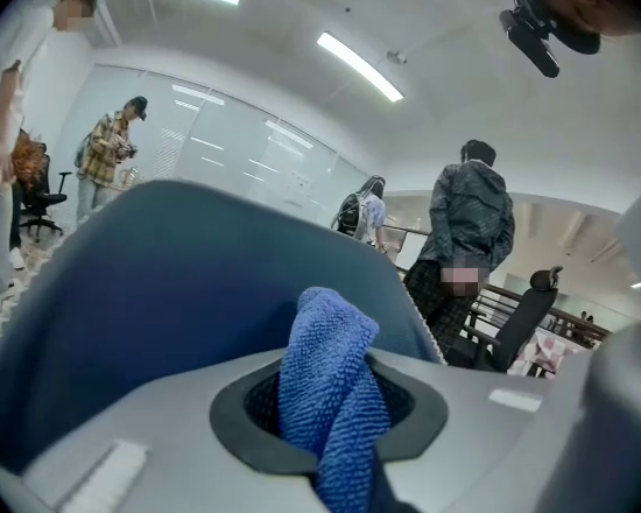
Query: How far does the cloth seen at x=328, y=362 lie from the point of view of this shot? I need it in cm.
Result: That's 8.1 cm.
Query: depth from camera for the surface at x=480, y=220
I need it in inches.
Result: Looks like 24.2 in.
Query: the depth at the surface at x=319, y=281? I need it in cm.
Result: About 14.0 cm from the camera.
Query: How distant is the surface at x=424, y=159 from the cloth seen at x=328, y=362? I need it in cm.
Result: 342.0 cm or so.
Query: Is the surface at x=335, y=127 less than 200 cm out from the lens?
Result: No.
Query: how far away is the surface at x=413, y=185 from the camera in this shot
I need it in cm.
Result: About 260.5 cm from the camera.
